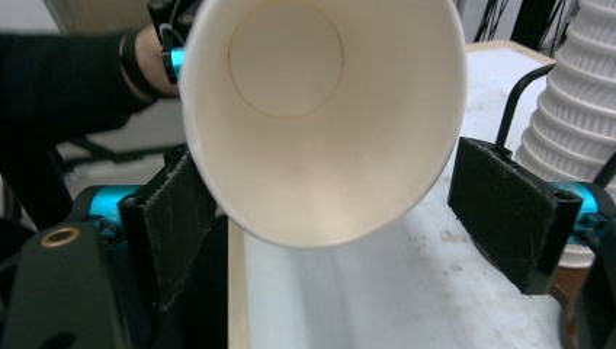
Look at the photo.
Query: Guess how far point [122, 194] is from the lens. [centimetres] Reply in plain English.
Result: Relative to the camera, point [122, 194] sits at a depth of 8.5cm.
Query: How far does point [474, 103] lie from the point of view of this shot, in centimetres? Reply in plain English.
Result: Looking through the camera, point [474, 103] is about 43.8cm away.
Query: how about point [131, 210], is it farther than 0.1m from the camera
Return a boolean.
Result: False
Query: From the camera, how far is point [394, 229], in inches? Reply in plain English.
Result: The depth of point [394, 229] is 11.0in.
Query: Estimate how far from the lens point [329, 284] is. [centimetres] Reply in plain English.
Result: Point [329, 284] sits 24.2cm from the camera.
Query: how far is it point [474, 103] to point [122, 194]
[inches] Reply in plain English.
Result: The estimated distance from point [122, 194] to point [474, 103] is 18.2in.
